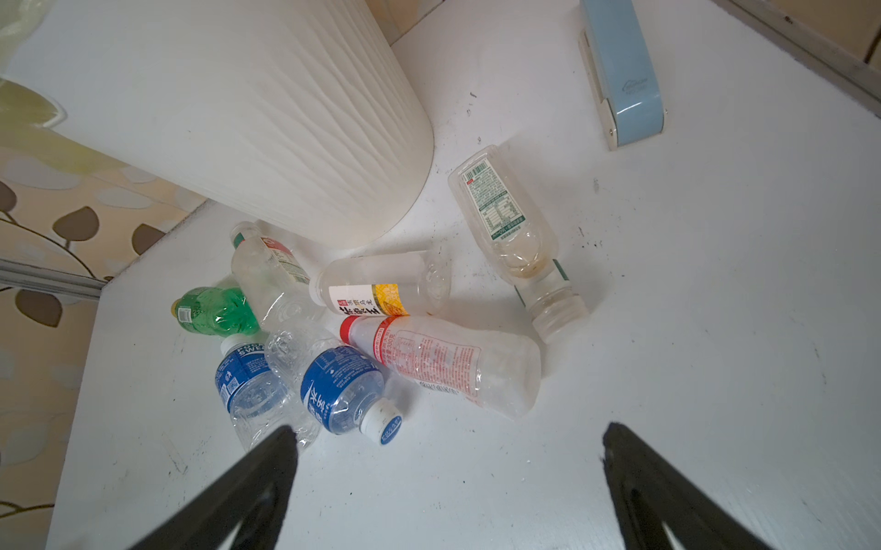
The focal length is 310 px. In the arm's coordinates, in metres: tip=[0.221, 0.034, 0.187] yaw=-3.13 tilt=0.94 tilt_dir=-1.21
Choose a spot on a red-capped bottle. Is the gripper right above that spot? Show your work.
Red-capped bottle: at (443, 367)
Spot straight below the gripper: (543, 417)
Gap right in the picture ≈ -0.060 m
Gap up in the picture ≈ 0.034 m
Picture right, in the arm's axes = (cos(yaw), sin(yaw)) = (cos(-3.13), sin(-3.13)) = (-1.000, -0.012)
Picture up, in the arm's axes = (-sin(yaw), cos(yaw)) = (0.012, -1.000)
Move = gap right × picture right + gap up × picture up = -0.060 × (-1.000, -0.012) + 0.034 × (0.012, -1.000) = (0.060, -0.033) m
Target = tip + move = (0.221, 0.034) + (0.060, -0.033) = (0.281, 0.001) m
Distance to move = √(0.060² + (-0.033)²) = 0.068 m
Lined up (within 0.02 m)? 0.068 ≥ 0.02, so no
